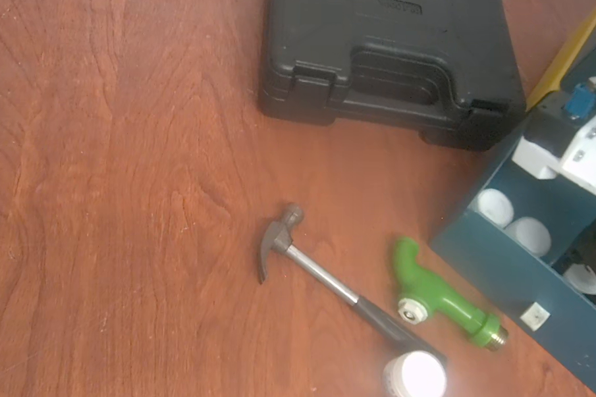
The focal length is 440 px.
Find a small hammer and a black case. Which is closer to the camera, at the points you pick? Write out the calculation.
Small hammer: pixel (276, 239), depth ≈ 34.8 cm
Black case: pixel (386, 26), depth ≈ 38.8 cm
Comparison: 34.8 < 38.8
Answer: small hammer
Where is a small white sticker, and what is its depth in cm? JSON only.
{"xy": [536, 314], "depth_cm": 34.3}
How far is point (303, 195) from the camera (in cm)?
38.3
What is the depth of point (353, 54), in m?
0.377
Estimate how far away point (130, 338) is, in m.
0.317
